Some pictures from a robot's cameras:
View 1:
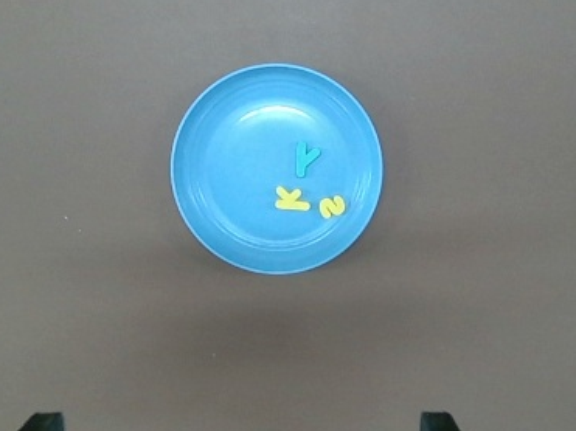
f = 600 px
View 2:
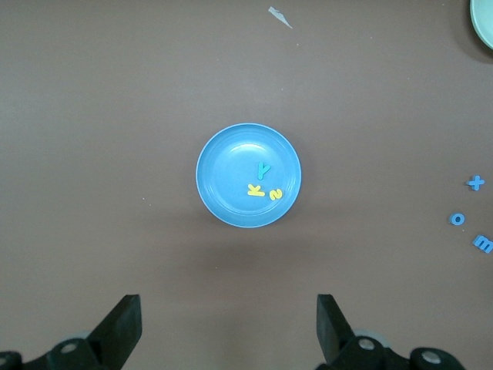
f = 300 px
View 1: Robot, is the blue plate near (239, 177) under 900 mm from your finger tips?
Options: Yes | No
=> Yes
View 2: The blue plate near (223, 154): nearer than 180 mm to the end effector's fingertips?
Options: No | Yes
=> No
